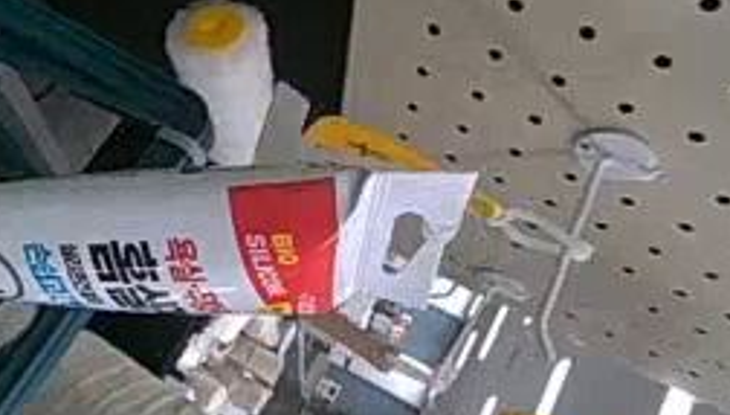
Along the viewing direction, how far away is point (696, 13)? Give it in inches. Somewhere near 9.2 in.
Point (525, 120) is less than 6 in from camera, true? nope
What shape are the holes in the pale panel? round
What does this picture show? A white tube with Korean text and a red label is held sideways near a pale perforated board with a metal hook, with a fluffy white roller and other items around it.
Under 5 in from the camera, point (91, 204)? yep
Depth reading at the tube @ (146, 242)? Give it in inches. Its depth is about 3.6 in.
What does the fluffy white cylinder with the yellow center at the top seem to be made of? soft fibrous fabric
